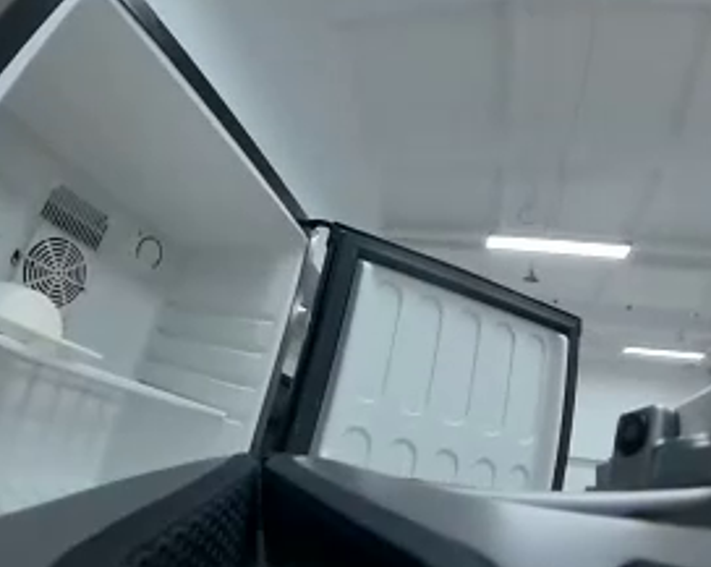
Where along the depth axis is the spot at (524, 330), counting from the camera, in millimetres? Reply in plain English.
The camera is 568 mm from the spot at (524, 330).
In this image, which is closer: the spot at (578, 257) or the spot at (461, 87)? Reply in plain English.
The spot at (461, 87), by the look of it.
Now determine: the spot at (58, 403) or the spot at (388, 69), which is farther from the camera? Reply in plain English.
The spot at (388, 69) is further away.
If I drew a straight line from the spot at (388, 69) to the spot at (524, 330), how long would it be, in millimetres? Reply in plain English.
Close to 2535 mm.
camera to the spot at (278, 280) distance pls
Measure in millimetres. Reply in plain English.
The spot at (278, 280) sits about 479 mm away.
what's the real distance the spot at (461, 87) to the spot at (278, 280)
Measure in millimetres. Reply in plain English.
That's roughly 2728 mm.
